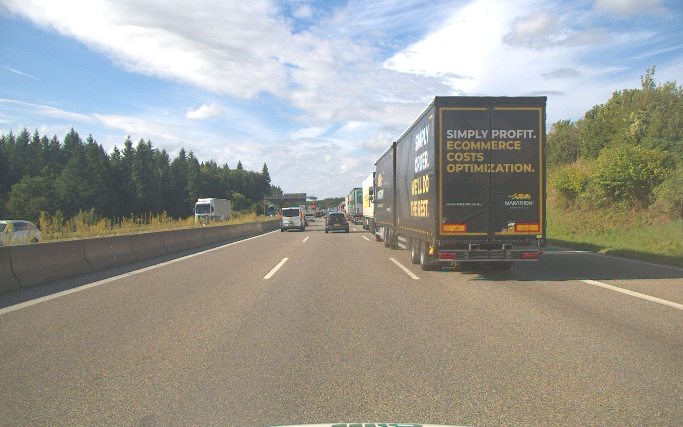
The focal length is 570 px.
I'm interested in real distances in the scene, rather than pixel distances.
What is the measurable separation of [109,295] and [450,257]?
24.0 feet

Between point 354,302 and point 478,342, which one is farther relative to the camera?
point 354,302

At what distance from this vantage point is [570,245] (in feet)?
82.5

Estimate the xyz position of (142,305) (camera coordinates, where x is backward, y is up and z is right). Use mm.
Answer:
(-9622, -1524, -3428)

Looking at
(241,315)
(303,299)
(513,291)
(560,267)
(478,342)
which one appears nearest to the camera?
(478,342)

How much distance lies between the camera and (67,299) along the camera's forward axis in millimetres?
10178

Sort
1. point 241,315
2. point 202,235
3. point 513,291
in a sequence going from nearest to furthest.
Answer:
point 241,315 < point 513,291 < point 202,235

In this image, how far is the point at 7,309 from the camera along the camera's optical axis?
930cm

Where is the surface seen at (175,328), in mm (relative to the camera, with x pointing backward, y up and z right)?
(-7638, -1501, -2281)

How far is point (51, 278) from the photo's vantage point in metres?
12.9

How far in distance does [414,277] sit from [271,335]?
651 centimetres

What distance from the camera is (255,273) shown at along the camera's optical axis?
14.8 meters

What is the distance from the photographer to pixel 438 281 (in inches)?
509

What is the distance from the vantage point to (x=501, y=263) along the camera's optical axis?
15.0m

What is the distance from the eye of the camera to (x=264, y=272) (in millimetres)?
14837

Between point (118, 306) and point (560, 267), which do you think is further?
point (560, 267)

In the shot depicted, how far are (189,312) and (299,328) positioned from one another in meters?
2.17

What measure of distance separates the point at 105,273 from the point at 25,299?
4604 millimetres

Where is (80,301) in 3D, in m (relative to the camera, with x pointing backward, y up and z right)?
(-10.06, -1.52, -4.66)

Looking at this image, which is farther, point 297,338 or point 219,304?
point 219,304

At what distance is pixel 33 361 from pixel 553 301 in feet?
26.3

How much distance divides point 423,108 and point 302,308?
5707 mm

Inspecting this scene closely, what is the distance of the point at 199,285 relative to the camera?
1237 centimetres
